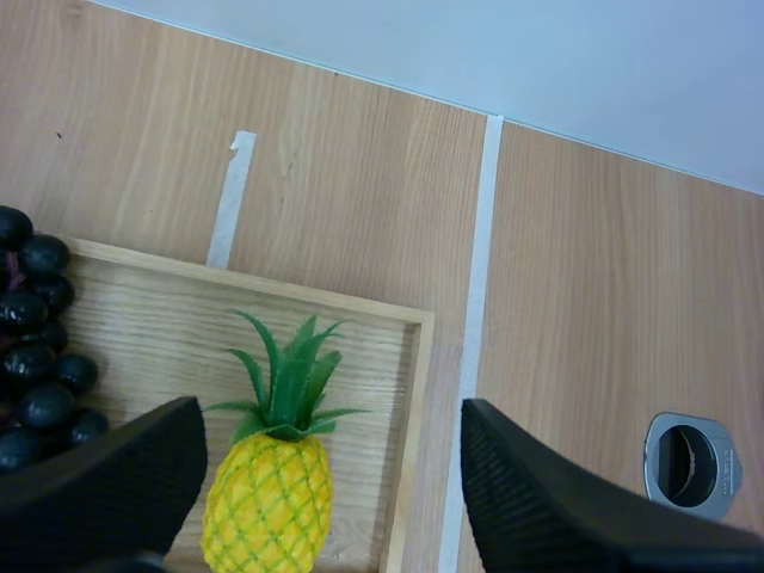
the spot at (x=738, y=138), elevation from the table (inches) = 2
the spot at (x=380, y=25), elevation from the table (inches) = 2
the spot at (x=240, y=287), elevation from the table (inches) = 1
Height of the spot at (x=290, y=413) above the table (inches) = 2
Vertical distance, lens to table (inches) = 11
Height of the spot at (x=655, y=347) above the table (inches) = 0
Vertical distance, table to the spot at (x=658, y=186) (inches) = 0
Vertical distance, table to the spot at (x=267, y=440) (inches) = 2
